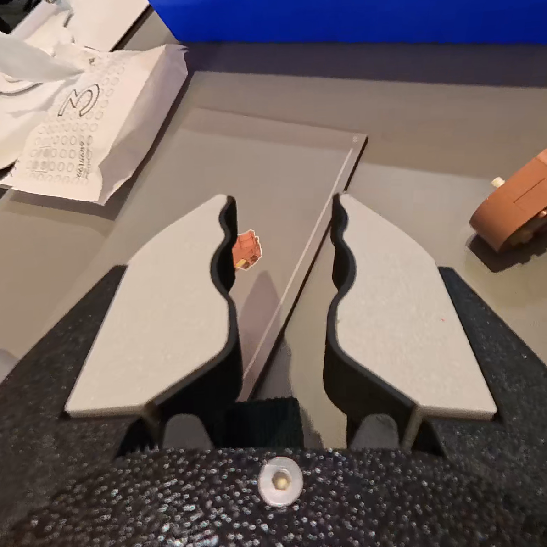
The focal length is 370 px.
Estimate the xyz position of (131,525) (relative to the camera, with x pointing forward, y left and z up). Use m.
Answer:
(0.050, 0.017, -0.030)

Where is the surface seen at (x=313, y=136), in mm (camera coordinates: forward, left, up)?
(206, -24, 81)

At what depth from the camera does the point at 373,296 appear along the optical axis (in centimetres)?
8.4

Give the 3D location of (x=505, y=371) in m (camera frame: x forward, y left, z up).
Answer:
(0.069, -0.043, -0.017)

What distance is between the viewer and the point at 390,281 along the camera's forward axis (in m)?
0.09

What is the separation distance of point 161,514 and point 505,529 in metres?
0.04

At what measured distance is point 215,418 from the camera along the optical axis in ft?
0.26

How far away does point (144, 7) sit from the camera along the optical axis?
315 mm

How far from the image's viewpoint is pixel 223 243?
0.10m

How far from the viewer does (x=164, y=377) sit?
0.228ft

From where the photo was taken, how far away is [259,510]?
0.165ft

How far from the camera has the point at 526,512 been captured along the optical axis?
0.162ft

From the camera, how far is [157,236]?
10.3 centimetres
